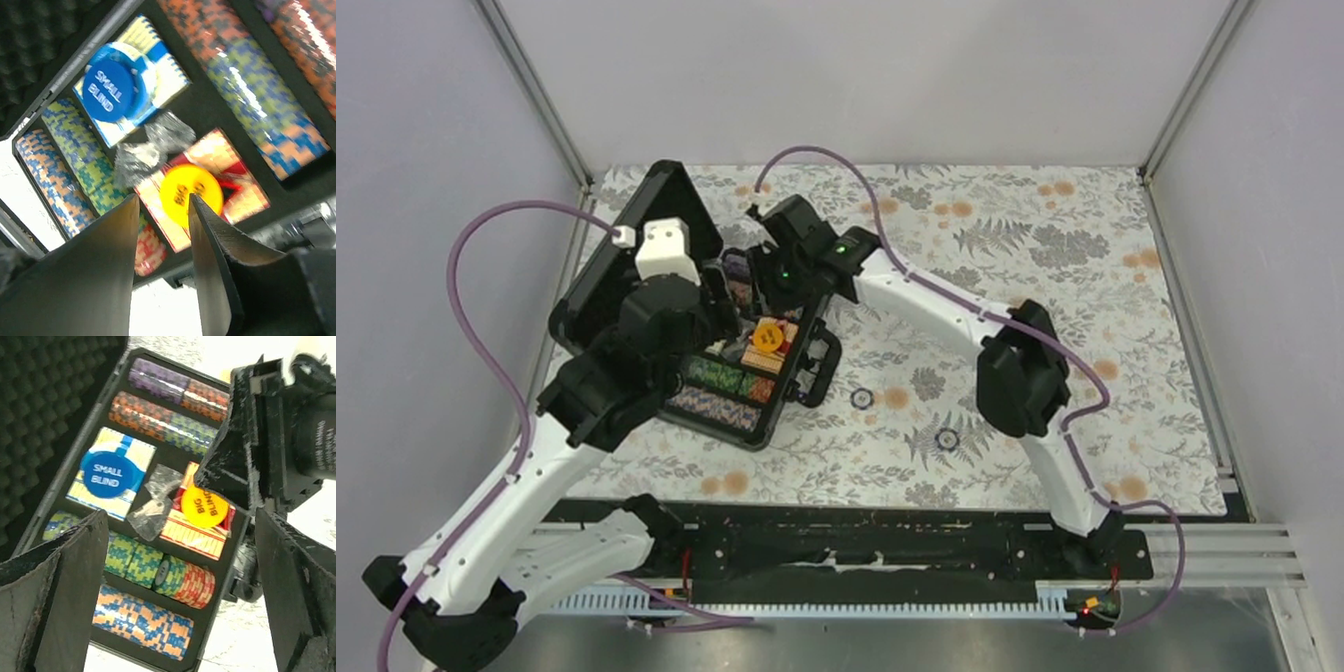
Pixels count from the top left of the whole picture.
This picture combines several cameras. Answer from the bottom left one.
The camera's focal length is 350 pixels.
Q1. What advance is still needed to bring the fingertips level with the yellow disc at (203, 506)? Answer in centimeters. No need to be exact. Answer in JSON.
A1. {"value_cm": 13}

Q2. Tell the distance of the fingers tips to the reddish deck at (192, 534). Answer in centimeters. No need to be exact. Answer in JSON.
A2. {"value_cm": 22}

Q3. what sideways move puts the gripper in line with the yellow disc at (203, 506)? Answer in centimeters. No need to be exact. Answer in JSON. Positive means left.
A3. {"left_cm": -2}

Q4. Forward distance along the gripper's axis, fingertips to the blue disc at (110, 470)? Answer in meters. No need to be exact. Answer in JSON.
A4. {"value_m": 0.16}

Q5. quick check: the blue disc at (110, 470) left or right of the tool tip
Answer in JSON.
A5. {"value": "left"}

